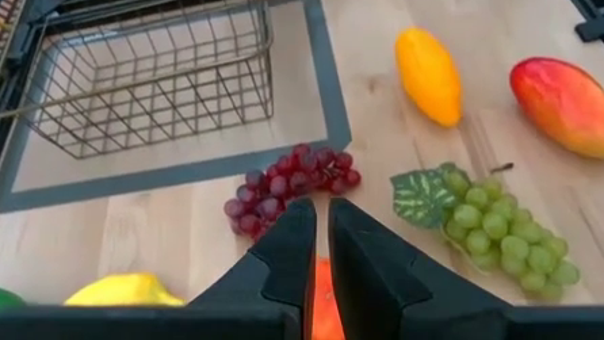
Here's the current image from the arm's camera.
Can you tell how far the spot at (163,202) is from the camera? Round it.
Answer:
18 in.
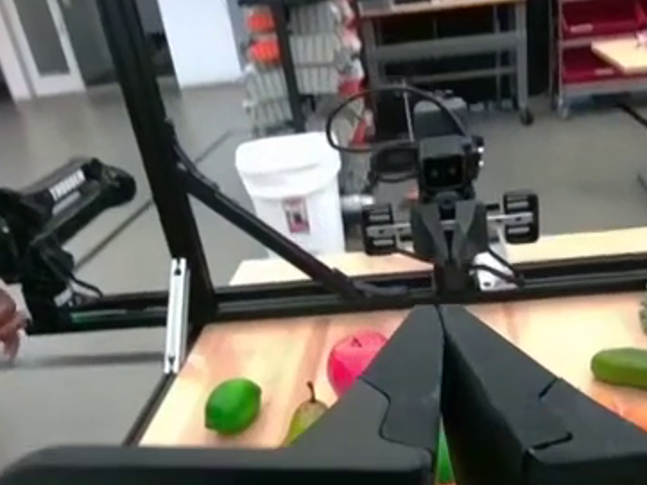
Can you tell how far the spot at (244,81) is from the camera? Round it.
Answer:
110 in.
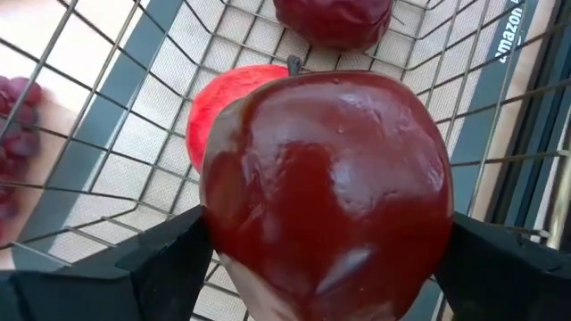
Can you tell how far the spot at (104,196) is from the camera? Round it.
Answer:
8 in.
